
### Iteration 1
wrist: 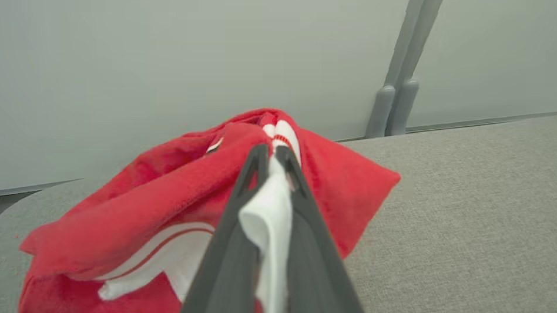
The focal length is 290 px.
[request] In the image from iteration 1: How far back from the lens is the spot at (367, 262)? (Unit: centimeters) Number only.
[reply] 23.2
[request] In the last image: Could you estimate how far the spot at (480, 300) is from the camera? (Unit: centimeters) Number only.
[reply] 21.4

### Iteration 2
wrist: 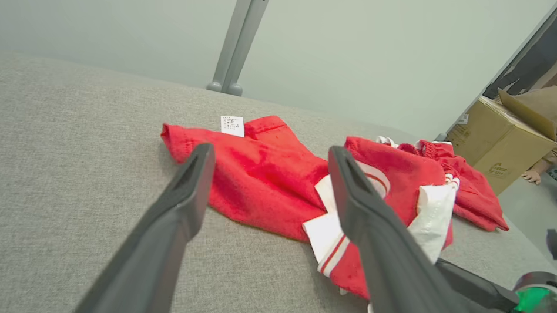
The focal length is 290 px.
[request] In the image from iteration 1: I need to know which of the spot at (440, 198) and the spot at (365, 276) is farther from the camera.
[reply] spot at (440, 198)

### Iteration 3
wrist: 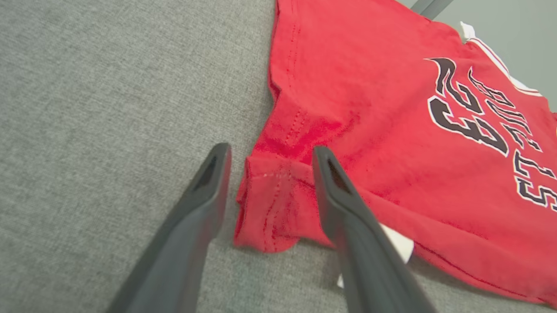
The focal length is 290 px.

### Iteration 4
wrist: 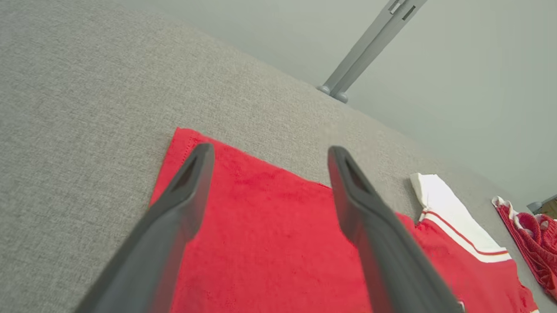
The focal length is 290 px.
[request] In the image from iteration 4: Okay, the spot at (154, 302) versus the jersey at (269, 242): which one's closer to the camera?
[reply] spot at (154, 302)
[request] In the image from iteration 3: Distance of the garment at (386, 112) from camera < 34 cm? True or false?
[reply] true
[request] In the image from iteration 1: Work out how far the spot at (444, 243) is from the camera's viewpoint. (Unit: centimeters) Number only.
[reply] 24.3
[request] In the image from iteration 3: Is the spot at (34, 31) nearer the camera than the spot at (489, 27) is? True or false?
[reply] true
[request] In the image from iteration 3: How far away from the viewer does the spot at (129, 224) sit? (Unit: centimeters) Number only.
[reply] 9.8
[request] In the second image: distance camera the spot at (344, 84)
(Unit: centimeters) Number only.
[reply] 94.5
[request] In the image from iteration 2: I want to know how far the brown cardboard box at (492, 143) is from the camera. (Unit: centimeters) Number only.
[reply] 116.7
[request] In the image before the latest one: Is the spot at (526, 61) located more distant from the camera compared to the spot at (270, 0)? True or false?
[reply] true
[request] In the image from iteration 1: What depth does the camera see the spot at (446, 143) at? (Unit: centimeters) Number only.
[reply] 31.7
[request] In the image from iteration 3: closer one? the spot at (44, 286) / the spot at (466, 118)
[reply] spot at (44, 286)
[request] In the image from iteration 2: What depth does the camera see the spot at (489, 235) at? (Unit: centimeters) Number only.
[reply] 42.4
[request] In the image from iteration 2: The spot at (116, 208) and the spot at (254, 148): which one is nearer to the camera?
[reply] spot at (116, 208)
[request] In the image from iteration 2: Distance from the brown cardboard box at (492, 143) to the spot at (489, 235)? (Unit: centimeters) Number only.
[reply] 93.3
